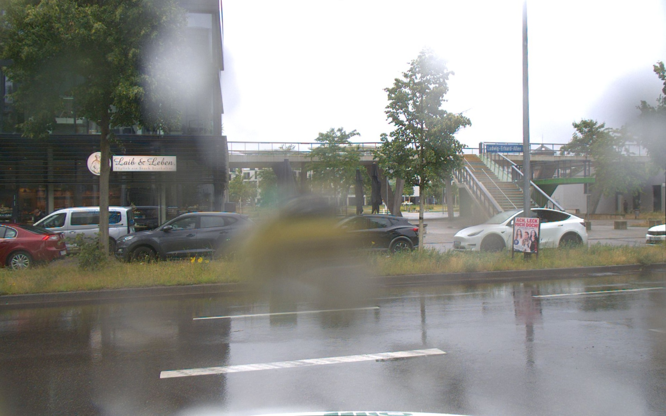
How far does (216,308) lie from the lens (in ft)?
39.3

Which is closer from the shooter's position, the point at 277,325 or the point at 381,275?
the point at 381,275

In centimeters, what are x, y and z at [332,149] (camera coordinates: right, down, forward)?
(-47, -433, 4657)

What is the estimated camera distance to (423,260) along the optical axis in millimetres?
14206

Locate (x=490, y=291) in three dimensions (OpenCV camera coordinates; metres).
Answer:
(3.70, 2.01, 13.63)

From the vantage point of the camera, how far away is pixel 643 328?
23.2 feet

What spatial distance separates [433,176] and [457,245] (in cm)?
232

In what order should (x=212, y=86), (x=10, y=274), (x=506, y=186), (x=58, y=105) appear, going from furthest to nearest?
(x=506, y=186)
(x=212, y=86)
(x=10, y=274)
(x=58, y=105)

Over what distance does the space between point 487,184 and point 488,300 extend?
28139mm

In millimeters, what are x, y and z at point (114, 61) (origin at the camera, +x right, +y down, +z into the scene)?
(-4944, -3001, 12345)

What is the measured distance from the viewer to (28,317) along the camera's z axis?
10965 millimetres

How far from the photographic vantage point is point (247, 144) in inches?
2063

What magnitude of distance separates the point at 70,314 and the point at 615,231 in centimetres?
2858

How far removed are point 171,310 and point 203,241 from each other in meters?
4.27

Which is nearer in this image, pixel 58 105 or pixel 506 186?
pixel 58 105

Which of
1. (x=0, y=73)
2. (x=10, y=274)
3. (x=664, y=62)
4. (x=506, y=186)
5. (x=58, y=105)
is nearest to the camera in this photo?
(x=58, y=105)

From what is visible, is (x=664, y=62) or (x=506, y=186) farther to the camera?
(x=506, y=186)

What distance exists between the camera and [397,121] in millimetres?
16576

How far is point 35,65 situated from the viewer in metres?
12.6

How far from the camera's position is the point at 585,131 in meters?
79.9

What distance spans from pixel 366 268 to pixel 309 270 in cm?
136

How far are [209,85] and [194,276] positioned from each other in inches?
799

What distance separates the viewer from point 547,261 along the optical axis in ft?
47.1
